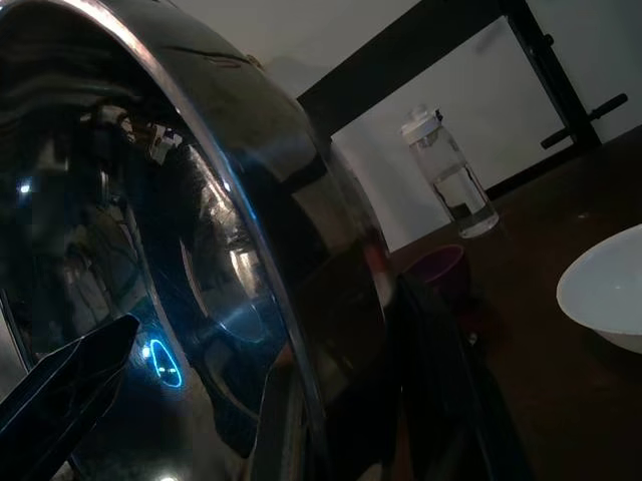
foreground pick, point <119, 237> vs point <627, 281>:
point <119, 237>
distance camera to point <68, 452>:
11.0 cm
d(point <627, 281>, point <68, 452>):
38.9 cm
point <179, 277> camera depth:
17.9 cm
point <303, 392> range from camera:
6.5 cm
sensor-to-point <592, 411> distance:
27.9 cm
